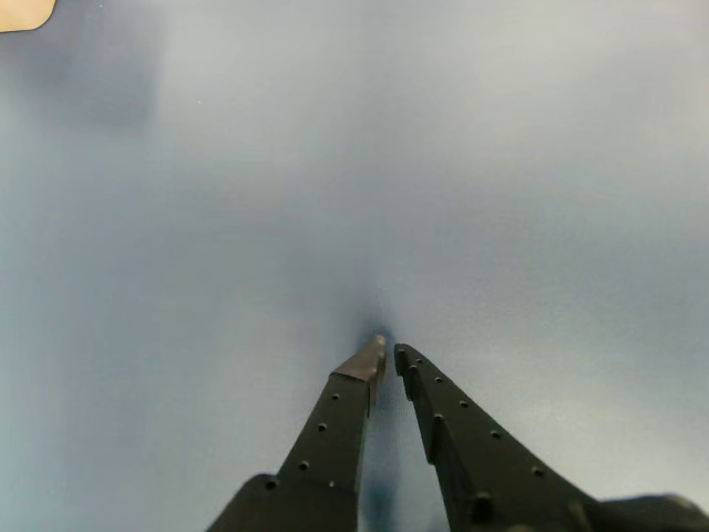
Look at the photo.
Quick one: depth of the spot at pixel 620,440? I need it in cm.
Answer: Estimated at 12.7 cm.
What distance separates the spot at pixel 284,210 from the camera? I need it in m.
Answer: I'd estimate 0.152 m.
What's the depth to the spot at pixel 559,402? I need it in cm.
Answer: It's about 13.2 cm away.
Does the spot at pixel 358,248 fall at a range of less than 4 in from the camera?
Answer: no
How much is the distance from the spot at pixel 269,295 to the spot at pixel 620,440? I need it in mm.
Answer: Estimated: 186 mm.
